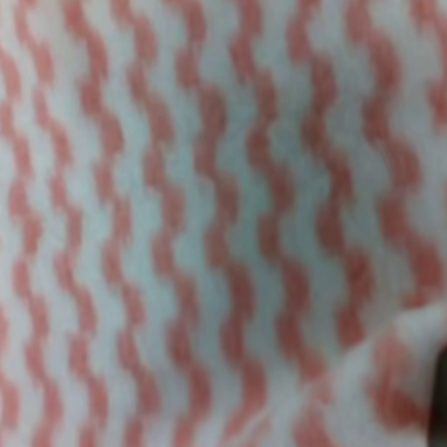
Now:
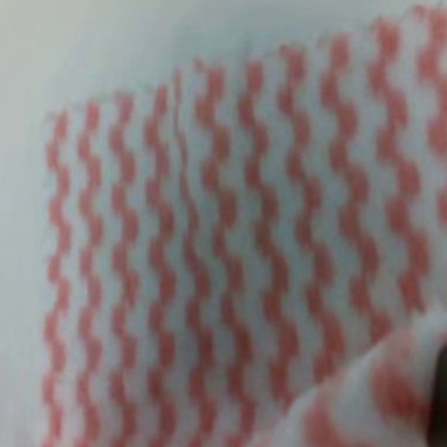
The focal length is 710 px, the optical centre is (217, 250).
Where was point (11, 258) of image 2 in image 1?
out of view
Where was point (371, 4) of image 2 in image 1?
out of view
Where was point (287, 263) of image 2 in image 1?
[107, 45]
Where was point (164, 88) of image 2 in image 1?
out of view
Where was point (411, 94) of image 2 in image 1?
out of view
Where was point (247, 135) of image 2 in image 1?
out of view
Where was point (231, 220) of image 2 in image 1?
[41, 3]
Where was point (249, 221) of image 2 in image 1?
[61, 1]
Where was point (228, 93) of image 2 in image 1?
out of view
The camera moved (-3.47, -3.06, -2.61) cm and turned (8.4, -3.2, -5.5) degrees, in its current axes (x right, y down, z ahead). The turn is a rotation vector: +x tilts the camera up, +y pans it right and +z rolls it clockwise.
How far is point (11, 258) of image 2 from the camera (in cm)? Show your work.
Same point in image 1: out of view, so can't triangulate
Estimated depth: about 26.3 cm
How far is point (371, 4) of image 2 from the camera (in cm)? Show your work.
Same point in image 1: out of view, so can't triangulate
Estimated depth: about 22.3 cm
